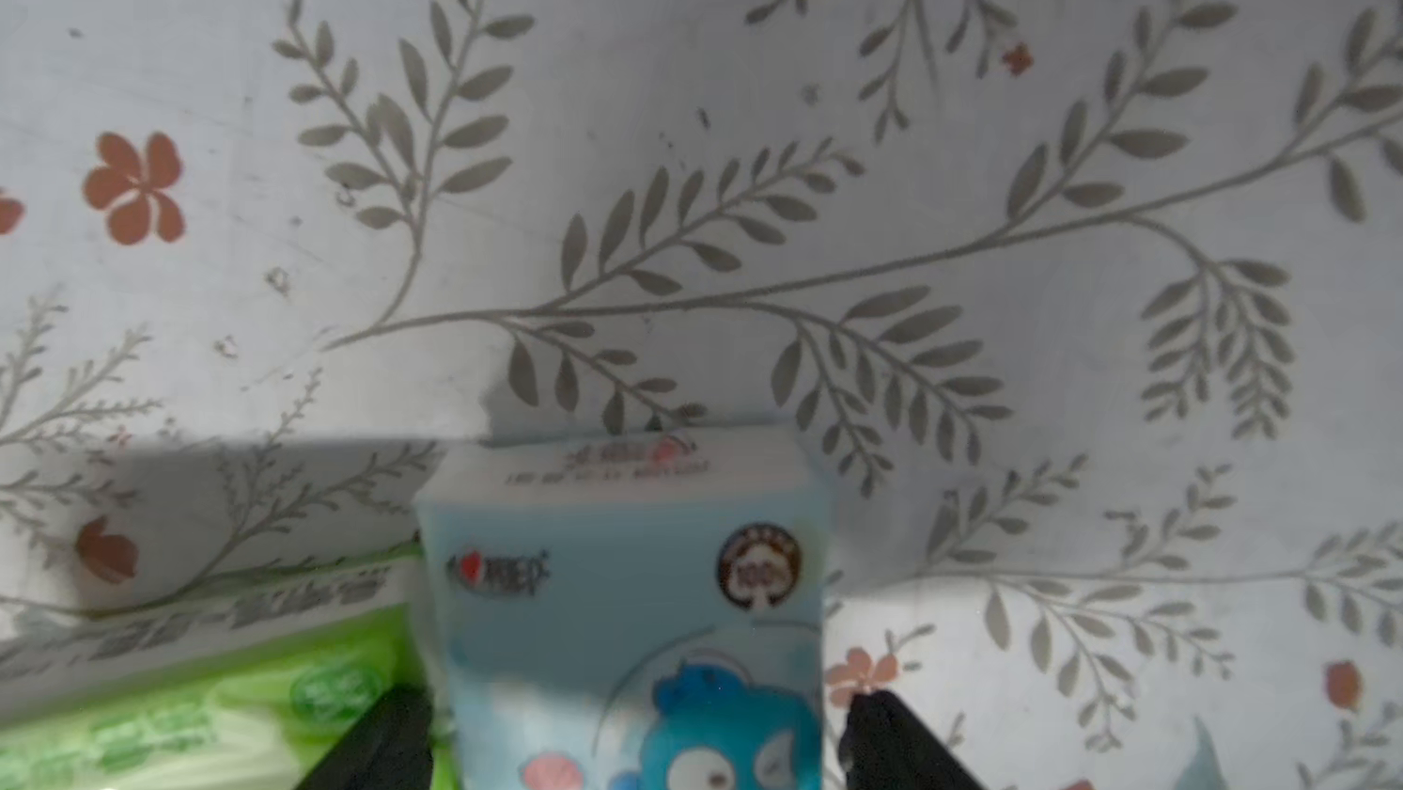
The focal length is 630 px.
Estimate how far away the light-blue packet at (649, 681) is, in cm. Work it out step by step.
Physical size ≈ 4.9 cm
Opposite edges: (445, 681), (821, 681)
Size in pixels = 821 - 445 = 376 px
Depth = focal length × physical size / size in pixels = 630 × 4.9 / 376 = 8.2 cm
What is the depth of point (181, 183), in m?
0.099
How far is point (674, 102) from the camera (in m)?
0.095
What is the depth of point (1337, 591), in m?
0.114
